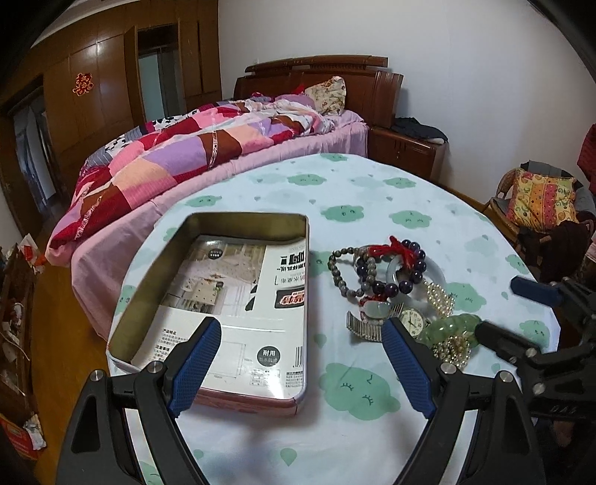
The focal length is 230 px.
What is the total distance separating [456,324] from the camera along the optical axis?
14.5 cm

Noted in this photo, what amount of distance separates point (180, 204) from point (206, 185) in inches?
20.24

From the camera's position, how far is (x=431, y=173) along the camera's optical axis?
1277mm

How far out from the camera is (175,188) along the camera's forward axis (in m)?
0.73

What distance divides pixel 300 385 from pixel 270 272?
0.410 feet

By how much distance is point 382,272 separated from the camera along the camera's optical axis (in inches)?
9.52

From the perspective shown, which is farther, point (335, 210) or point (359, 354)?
point (335, 210)

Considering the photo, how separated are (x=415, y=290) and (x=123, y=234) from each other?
32.28 inches

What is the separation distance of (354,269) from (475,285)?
6.18 inches

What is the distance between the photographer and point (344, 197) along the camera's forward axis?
360 mm

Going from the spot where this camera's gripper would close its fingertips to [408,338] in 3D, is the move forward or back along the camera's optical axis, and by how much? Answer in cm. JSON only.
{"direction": "back", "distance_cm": 4.4}

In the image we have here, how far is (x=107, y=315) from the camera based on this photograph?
61.8cm

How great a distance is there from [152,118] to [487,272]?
419.3 centimetres

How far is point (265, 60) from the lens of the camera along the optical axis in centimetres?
193.7

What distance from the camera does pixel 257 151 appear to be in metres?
0.98

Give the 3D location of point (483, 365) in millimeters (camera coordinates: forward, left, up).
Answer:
(144, -170, -101)

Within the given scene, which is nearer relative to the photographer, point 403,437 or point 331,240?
point 403,437

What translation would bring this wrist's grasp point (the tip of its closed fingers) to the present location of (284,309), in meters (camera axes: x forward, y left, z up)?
(0.076, 0.014, -0.013)

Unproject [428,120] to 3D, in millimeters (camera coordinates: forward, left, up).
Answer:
(1353, -1007, 1070)

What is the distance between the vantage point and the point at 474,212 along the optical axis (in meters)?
0.33

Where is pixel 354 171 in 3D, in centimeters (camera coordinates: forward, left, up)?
(42.9, -10.8, 17.2)

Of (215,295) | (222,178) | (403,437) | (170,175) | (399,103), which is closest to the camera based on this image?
(403,437)

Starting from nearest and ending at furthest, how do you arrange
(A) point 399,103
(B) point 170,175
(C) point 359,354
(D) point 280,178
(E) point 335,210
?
(C) point 359,354, (E) point 335,210, (D) point 280,178, (B) point 170,175, (A) point 399,103

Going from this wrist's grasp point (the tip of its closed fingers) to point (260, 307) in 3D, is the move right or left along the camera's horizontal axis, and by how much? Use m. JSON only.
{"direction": "left", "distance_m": 0.037}

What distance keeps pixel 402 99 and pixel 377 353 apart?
196.4cm

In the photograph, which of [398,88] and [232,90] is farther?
[232,90]

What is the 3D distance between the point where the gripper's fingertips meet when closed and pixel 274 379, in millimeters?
67
